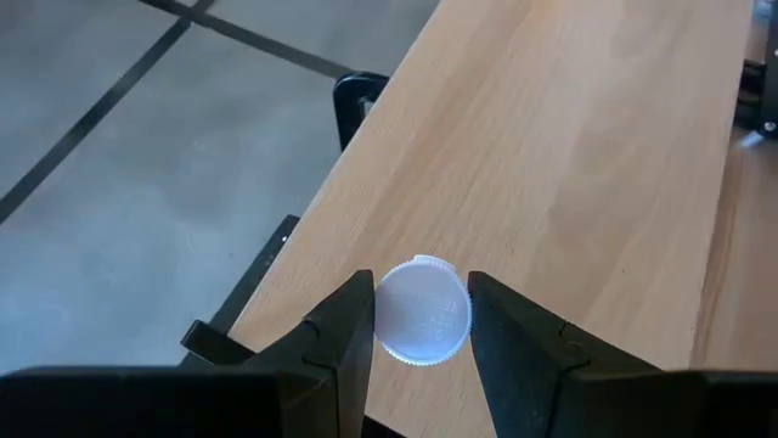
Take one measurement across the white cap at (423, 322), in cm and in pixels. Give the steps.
Physical span: about 2.6 cm
Edges: (423, 256), (423, 365)
Span in pixels = 365 - 256 = 109 px
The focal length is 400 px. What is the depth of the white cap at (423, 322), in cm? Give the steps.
Depth = focal length * physical span / span in pixels = 400 * 2.6 / 109 = 9.5 cm
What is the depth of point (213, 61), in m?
1.58
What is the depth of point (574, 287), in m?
0.18
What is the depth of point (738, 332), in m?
0.32
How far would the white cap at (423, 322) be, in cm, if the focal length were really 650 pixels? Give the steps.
Depth = focal length * physical span / span in pixels = 650 * 2.6 / 109 = 15.5 cm
